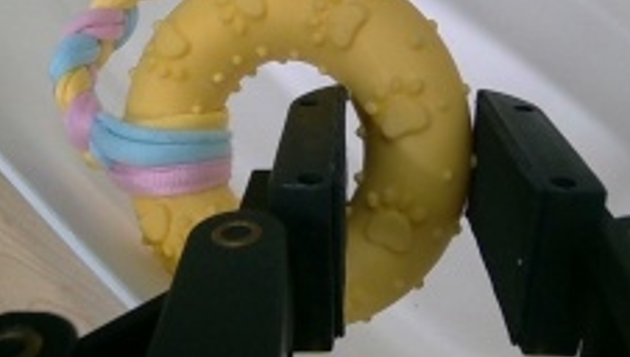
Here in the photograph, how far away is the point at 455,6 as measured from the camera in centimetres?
25.1

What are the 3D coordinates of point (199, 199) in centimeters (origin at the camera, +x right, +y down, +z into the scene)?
(-2.0, 0.3, 10.9)

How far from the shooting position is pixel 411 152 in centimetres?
9.6

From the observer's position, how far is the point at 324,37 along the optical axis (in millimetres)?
98

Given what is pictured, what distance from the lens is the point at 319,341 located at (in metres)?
0.08

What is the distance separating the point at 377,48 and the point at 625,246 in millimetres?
47

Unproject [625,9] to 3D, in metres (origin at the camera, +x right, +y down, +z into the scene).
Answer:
(0.121, -0.065, 0.221)

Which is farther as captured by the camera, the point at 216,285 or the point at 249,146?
the point at 249,146

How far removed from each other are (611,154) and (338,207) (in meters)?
0.19

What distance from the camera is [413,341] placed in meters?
0.24

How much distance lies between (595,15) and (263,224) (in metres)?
0.21

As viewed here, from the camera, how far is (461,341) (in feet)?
0.76

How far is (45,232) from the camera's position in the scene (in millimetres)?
270

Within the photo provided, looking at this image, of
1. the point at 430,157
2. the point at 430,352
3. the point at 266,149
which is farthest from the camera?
the point at 266,149

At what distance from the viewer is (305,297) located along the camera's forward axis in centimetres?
8.1

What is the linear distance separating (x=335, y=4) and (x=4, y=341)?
6.4cm

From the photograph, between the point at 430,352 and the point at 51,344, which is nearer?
the point at 51,344

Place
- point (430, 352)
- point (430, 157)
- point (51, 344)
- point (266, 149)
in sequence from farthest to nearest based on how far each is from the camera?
point (266, 149), point (430, 352), point (430, 157), point (51, 344)

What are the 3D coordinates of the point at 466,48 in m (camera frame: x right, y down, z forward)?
(0.065, -0.055, 0.249)

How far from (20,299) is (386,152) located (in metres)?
0.22

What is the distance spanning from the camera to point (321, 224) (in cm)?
7.8

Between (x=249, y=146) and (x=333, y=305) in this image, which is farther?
(x=249, y=146)
